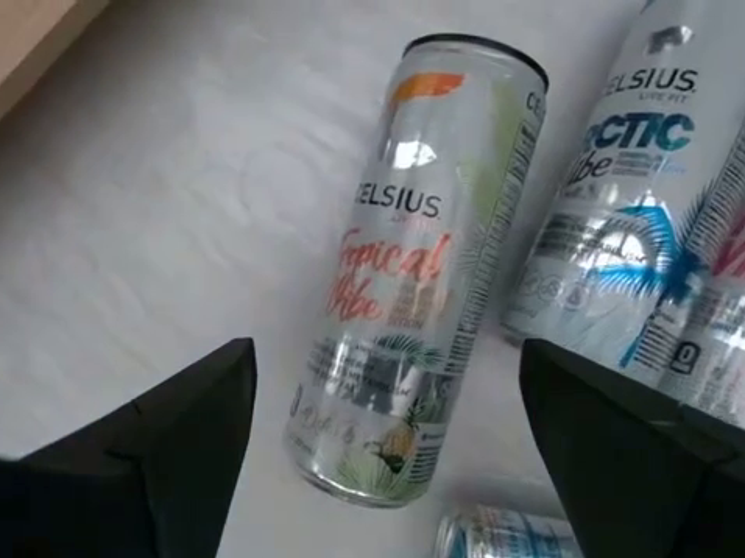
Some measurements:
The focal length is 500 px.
1. How far are you from the can at pixel (444, 176)? Measure from the fingertips.
3.4 in
